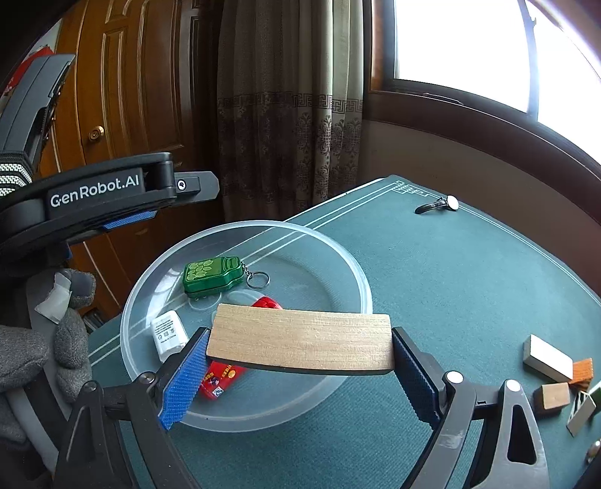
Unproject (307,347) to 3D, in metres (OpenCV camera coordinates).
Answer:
(0.003, 0.038, 0.101)

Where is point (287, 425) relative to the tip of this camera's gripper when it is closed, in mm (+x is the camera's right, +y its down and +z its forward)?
(-11, 77, 5)

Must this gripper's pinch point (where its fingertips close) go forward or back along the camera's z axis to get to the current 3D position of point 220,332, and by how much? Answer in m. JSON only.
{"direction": "back", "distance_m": 0.024}

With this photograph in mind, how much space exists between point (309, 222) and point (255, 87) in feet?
2.263

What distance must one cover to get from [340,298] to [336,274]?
26mm

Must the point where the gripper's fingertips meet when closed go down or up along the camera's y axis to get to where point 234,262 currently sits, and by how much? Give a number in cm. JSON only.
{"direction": "up", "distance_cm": 3.9}

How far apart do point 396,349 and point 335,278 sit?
5.41 inches

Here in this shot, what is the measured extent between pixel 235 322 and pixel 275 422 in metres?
0.064

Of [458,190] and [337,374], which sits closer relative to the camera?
[337,374]

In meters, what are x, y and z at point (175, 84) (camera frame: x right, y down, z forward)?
(-0.562, -0.803, 0.677)

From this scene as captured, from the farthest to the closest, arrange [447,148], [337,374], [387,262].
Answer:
[447,148]
[387,262]
[337,374]

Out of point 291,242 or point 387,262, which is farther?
point 291,242

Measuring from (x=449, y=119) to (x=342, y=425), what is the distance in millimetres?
741

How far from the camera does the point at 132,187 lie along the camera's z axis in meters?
0.063

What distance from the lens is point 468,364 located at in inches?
6.12

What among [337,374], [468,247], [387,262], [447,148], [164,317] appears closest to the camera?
[337,374]

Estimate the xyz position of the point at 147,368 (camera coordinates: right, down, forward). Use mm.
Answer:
(-128, 86, 146)

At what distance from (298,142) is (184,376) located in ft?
2.629

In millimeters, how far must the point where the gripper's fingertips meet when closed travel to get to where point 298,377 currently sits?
61

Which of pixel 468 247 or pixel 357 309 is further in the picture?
pixel 468 247

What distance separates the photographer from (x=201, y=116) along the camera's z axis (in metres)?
0.857

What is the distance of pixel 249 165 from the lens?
863 millimetres

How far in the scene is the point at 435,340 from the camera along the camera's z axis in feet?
0.591

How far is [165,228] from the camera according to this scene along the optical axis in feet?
3.334

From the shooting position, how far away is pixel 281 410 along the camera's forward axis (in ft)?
0.374

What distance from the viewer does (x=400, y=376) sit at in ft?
0.294
